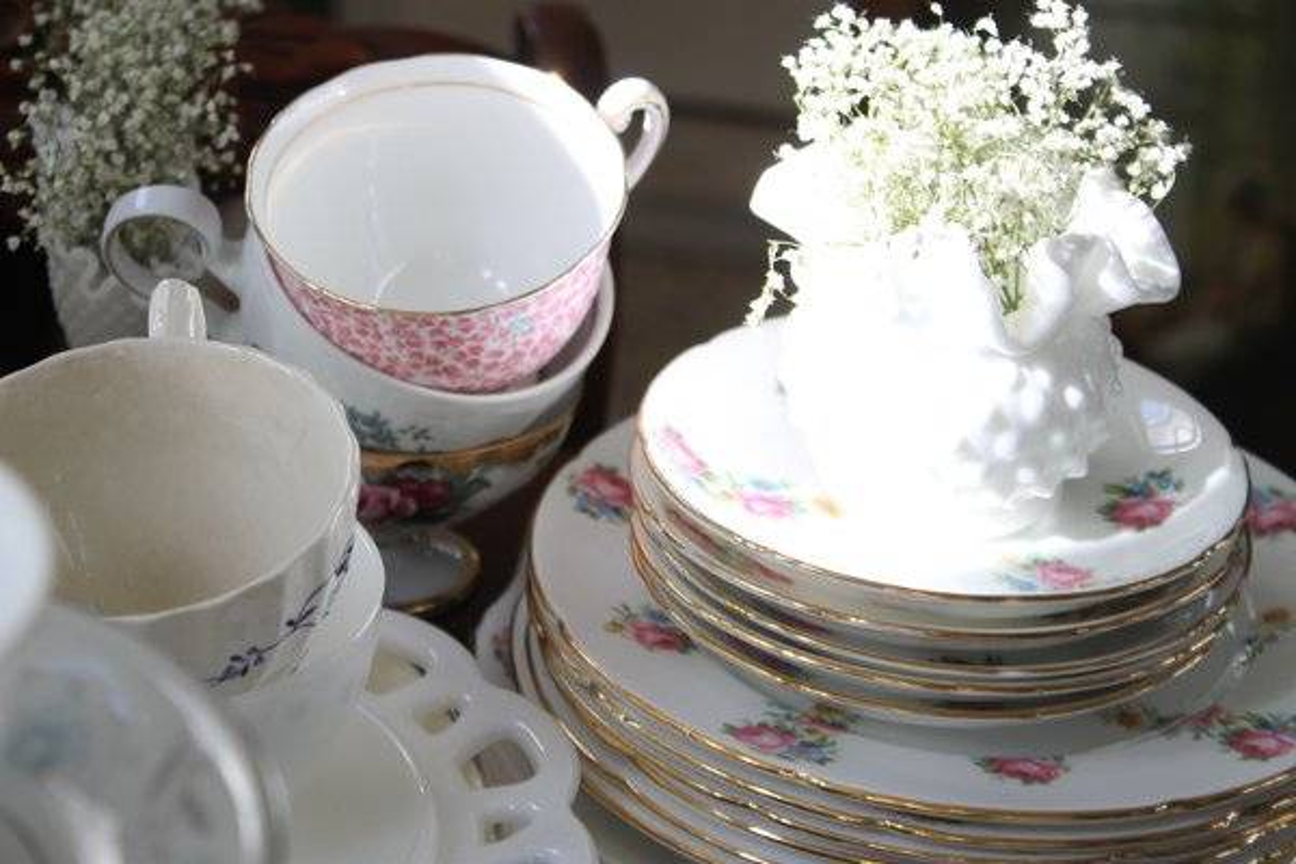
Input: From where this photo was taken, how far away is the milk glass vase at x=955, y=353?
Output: 73.6 centimetres
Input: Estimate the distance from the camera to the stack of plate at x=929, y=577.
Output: 74.2 centimetres
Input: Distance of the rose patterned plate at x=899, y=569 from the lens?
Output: 74.5 centimetres
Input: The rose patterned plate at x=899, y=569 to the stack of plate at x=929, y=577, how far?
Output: 0.8 centimetres
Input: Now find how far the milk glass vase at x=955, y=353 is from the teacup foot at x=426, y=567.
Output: 20.1 centimetres
